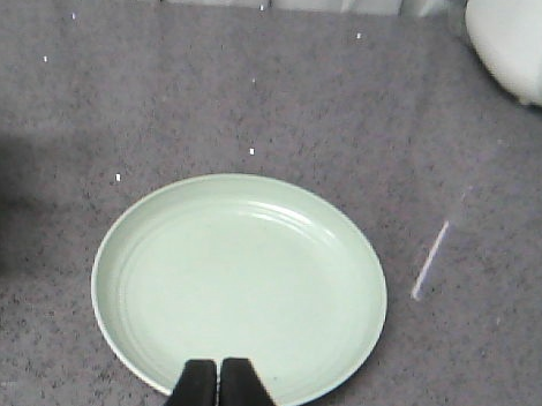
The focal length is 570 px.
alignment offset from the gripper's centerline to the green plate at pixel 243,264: Right: 0.8 inches and down: 3.2 inches
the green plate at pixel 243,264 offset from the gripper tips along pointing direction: 11.1 inches
